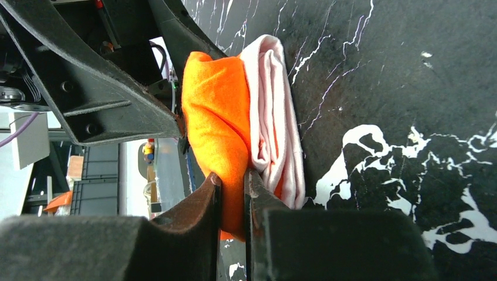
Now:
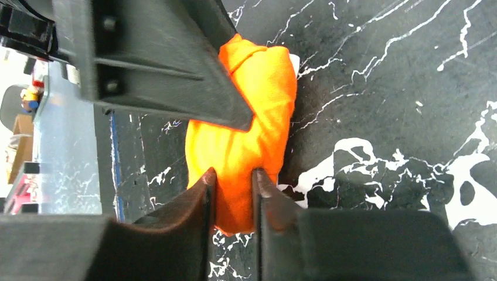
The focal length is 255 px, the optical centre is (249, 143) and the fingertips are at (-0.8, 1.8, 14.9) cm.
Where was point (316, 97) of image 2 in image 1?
[315, 88]
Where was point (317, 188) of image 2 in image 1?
[335, 197]
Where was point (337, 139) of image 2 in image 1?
[343, 132]
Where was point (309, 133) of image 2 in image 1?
[316, 132]
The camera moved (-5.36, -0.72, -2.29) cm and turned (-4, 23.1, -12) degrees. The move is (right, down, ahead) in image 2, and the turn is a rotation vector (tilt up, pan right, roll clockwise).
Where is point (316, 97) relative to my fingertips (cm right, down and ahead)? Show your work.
Match in image 1: (315, 88)
Lens distortion: small
Corrected for the turn = (315, 88) rotated by (4, -23.1, 12) degrees = (223, 75)
Parallax in x = 223 − 316 = -93 px
Pixels from centre = 223 − 249 = -26 px
Depth = (focal length × move right − pixels from centre × move ahead) ÷ parallax = (255 × (-5.36) − (-26) × (-2.29)) ÷ (-93) = (-1366.8 − 59.54) ÷ (-93) = -1426.34 ÷ (-93) = 15.3 cm
Right of the camera = (x − centre x) × depth ÷ focal length = (316 − 249) × 15.3 ÷ 255 = 4.0 cm
Down from the camera = (y − centre y) × depth ÷ focal length = (97 − 143) × 15.3 ÷ 255 = -2.8 cm
From the fingertips = (right, down, depth) − fingertips = (4.0, -2.8, 15.3) − (-0.8, 1.8, 14.9) = (4.8, -4.6, 0.4) cm
If I closed now, would that point be between the fingertips? no
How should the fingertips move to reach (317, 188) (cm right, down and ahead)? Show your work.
Match in image 1: (335, 197)
Lens distortion: small
Corrected for the turn = (335, 197) rotated by (4, -23.1, 12) degrees = (219, 182)
Parallax in x = 219 − 317 = -98 px
Pixels from centre = 219 − 249 = -30 px
Depth = (focal length × move right − pixels from centre × move ahead) ÷ parallax = (255 × (-5.36) − (-30) × (-2.29)) ÷ (-98) = (-1366.8 − 68.7) ÷ (-98) = -1435.5 ÷ (-98) = 14.6 cm
Right of the camera = (x − centre x) × depth ÷ focal length = (317 − 249) × 14.6 ÷ 255 = 3.9 cm
Down from the camera = (y − centre y) × depth ÷ focal length = (188 − 143) × 14.6 ÷ 255 = 2.6 cm
From the fingertips = (right, down, depth) − fingertips = (3.9, 2.6, 14.6) − (-0.8, 1.8, 14.9) = (4.7, 0.8, -0.3) cm
If I closed now, would that point be between the fingertips? maybe
